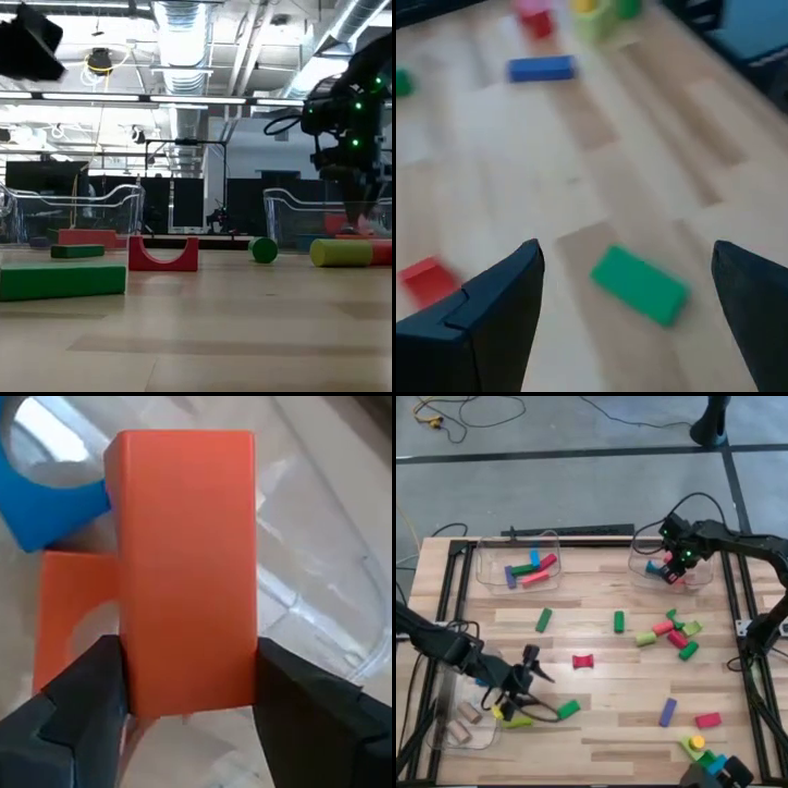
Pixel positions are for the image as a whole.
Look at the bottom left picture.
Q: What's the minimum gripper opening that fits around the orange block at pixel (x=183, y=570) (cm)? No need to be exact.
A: 3 cm
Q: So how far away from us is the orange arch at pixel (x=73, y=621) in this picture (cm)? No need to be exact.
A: 13 cm
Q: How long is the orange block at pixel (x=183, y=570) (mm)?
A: 59 mm
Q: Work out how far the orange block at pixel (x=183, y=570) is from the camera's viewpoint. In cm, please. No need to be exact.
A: 9 cm
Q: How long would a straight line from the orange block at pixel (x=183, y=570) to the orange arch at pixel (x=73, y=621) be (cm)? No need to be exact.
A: 5 cm
